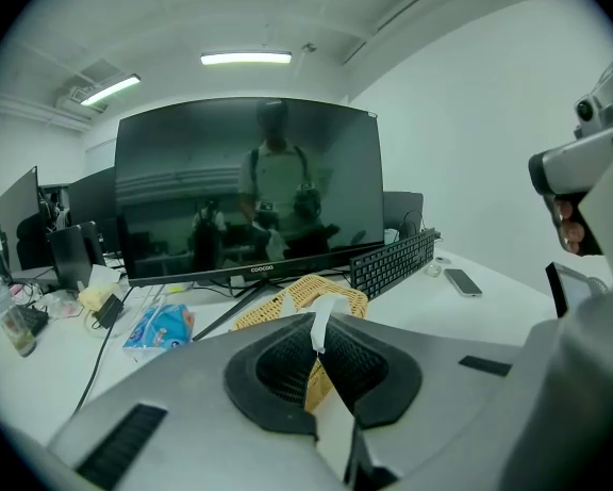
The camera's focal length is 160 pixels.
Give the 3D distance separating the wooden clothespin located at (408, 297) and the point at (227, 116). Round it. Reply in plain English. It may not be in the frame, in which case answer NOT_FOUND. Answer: NOT_FOUND
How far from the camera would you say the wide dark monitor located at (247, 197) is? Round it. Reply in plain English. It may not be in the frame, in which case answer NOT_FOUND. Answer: The distance between the camera and the wide dark monitor located at (247, 197) comes out to 0.29 m.
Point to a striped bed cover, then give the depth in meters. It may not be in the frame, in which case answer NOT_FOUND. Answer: NOT_FOUND
